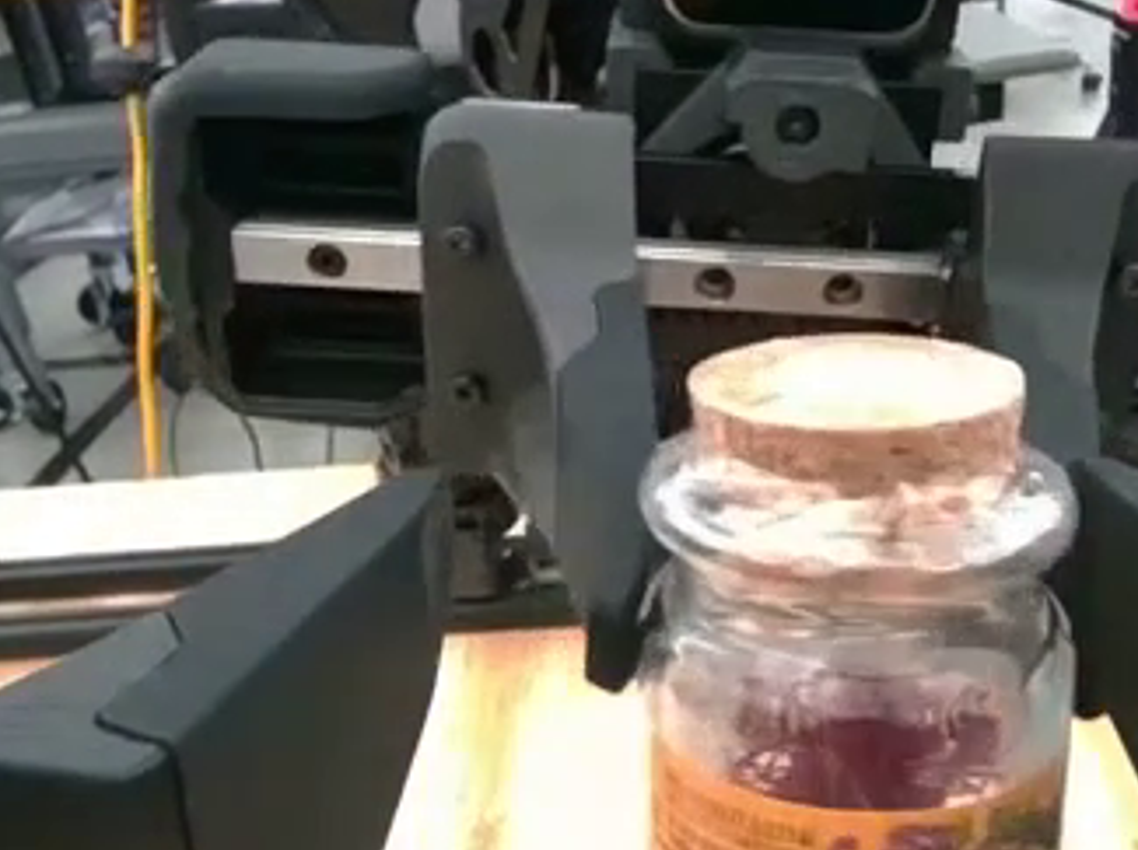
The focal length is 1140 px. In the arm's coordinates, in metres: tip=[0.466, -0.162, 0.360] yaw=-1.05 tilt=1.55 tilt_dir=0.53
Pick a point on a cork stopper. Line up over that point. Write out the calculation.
Cork stopper: at (866, 418)
Going straight down, the gripper lands at: (764, 526)
Offset right in the picture ≈ 0.008 m
Offset up in the picture ≈ -0.012 m, ignoring height (the point only appears above the landing spot because of the viewpoint)
Picture right, in the arm's axes = (cos(yaw), sin(yaw)) = (cos(-1.05), sin(-1.05)) = (0.498, -0.867)
Picture up, in the arm's axes = (-sin(yaw), cos(yaw)) = (0.867, 0.498)
Move = offset right * picture right + offset up * picture up = 0.008 * (0.498, -0.867) + (-0.012) * (0.867, 0.498) = (-0.006, -0.013) m
Target = tip + move = (0.466, -0.162) + (-0.006, -0.013) = (0.460, -0.175) m
Length of the move = sqrt((-0.006)^2 + (-0.013)^2) = 0.014 m
Lined up to begin with (within 0.02 m)? 0.014 < 0.02, so yes
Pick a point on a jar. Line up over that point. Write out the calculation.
Jar: at (856, 508)
Going straight down, the gripper lands at: (764, 526)
Offset right in the picture ≈ 0.007 m
Offset up in the picture ≈ -0.016 m
Picture right, in the arm's axes = (cos(yaw), sin(yaw)) = (cos(-1.05), sin(-1.05)) = (0.498, -0.867)
Picture up, in the arm's axes = (-sin(yaw), cos(yaw)) = (0.867, 0.498)
Move = offset right * picture right + offset up * picture up = 0.007 * (0.498, -0.867) + (-0.016) * (0.867, 0.498) = (-0.010, -0.014) m
Target = tip + move = (0.466, -0.162) + (-0.010, -0.014) = (0.456, -0.176) m
Length of the move = sqrt((-0.010)^2 + (-0.014)^2) = 0.017 m
Lined up to begin with (within 0.02 m)? 0.017 < 0.02, so yes
